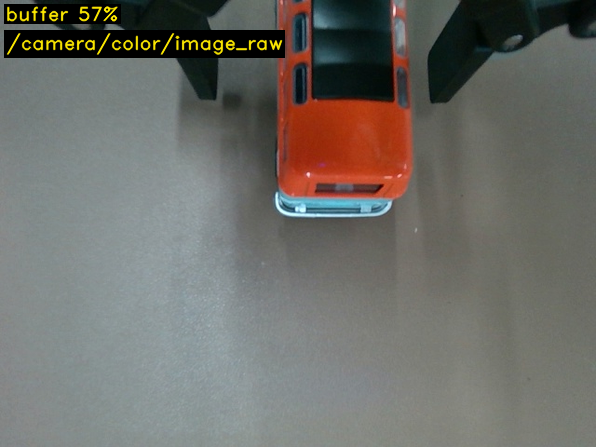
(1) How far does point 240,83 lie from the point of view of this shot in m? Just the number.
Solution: 0.168
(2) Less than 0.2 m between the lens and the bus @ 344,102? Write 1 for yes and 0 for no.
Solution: 1
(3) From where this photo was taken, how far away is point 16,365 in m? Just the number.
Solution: 0.151
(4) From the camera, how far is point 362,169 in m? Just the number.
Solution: 0.112
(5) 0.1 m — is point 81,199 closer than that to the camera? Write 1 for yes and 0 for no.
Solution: 0
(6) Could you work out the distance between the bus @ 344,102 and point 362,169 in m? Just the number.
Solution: 0.022
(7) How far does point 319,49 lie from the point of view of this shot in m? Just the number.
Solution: 0.115
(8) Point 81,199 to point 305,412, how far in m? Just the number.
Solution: 0.136
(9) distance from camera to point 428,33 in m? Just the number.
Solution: 0.174
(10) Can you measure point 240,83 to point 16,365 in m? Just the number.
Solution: 0.157
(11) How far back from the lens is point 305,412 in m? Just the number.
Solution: 0.154
